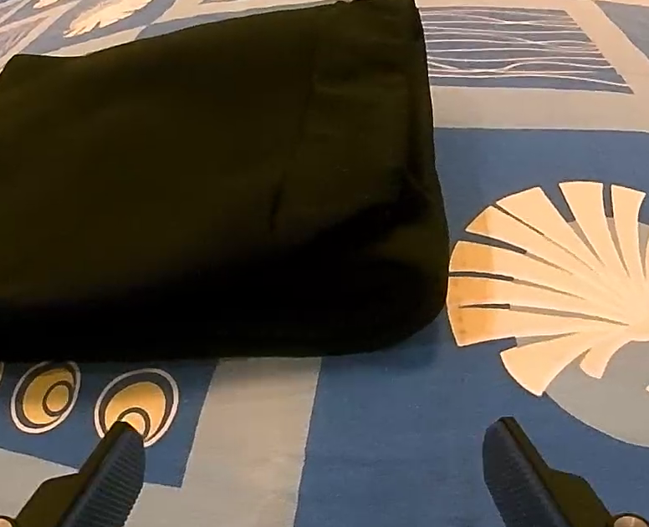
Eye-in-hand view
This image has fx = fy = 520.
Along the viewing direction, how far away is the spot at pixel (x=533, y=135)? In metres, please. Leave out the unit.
0.261
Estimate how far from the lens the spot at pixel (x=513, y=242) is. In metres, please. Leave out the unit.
0.210
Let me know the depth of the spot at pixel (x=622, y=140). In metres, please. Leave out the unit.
0.251
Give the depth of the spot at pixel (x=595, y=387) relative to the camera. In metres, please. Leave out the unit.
0.159
